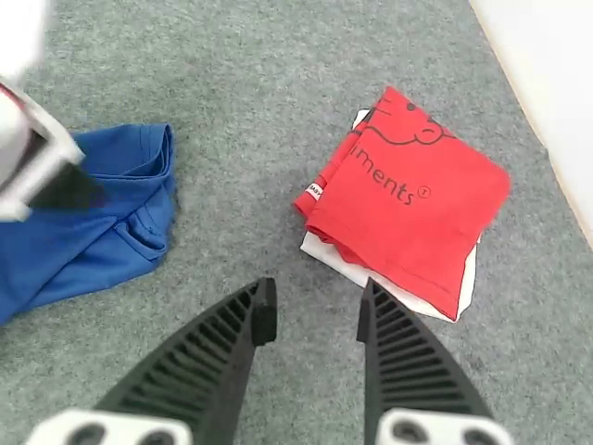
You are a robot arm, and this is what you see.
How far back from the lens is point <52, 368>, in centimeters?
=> 27.0 cm
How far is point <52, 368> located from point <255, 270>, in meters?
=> 0.149 m
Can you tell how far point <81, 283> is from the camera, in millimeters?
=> 278 mm
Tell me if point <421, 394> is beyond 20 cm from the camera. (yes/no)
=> no
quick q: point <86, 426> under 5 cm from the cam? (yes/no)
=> no
